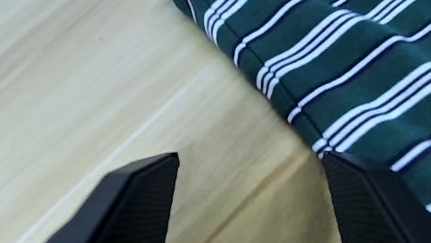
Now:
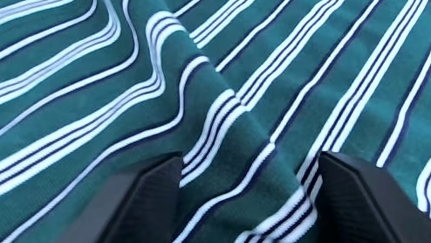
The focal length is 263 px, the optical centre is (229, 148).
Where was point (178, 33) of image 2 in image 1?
moved
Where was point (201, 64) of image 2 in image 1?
moved
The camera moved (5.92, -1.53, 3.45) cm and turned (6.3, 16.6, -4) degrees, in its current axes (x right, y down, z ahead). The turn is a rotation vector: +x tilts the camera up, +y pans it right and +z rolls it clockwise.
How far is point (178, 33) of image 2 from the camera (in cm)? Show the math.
In image 1: it moved, so can't triangulate
Estimated depth ≈ 12.1 cm
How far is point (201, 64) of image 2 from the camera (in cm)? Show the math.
In image 1: it moved, so can't triangulate
Estimated depth ≈ 11.3 cm
